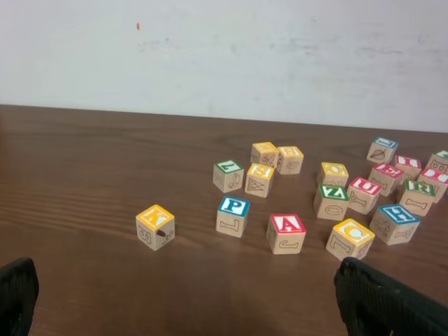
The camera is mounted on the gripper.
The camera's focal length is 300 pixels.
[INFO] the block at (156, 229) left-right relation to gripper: left
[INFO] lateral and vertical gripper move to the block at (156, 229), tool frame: left by 2.7 cm, down by 11.6 cm
